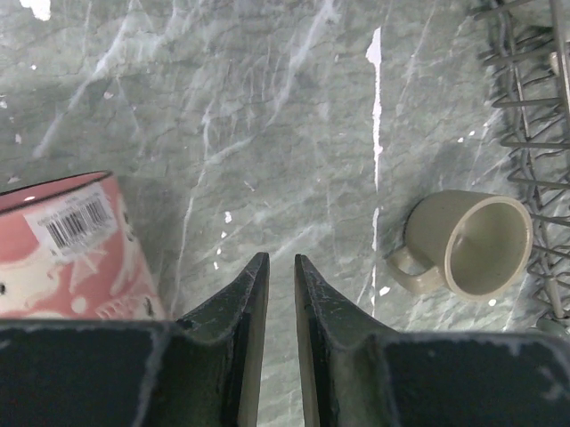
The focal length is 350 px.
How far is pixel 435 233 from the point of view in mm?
209

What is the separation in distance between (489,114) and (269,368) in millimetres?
240

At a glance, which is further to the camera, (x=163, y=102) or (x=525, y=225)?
(x=525, y=225)

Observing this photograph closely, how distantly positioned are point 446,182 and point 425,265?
0.07 m

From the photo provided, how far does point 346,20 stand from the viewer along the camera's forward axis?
0.667 ft

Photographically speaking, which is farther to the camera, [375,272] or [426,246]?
[375,272]

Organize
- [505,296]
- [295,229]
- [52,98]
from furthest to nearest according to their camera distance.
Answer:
[505,296] > [295,229] > [52,98]

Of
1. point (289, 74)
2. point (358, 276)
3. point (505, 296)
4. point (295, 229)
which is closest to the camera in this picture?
point (289, 74)

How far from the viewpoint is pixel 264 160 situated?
0.21m

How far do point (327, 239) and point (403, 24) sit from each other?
14.3cm

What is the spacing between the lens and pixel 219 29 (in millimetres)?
184

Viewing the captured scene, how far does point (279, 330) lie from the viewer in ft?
0.77

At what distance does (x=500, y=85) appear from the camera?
24.8cm

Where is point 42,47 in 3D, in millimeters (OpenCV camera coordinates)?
(-114, -79, 162)

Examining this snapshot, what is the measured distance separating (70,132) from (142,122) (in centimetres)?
3.4

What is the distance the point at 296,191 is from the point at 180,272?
8.5 cm

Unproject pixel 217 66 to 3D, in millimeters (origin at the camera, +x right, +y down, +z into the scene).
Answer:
(-36, -81, 187)

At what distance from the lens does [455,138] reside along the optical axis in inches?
9.67

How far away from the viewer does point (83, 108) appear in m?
0.17

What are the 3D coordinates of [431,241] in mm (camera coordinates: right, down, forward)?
(89, 16, 211)

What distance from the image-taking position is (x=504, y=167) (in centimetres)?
26.5

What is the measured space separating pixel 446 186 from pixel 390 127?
6.5cm

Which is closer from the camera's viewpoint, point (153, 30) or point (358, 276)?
point (153, 30)
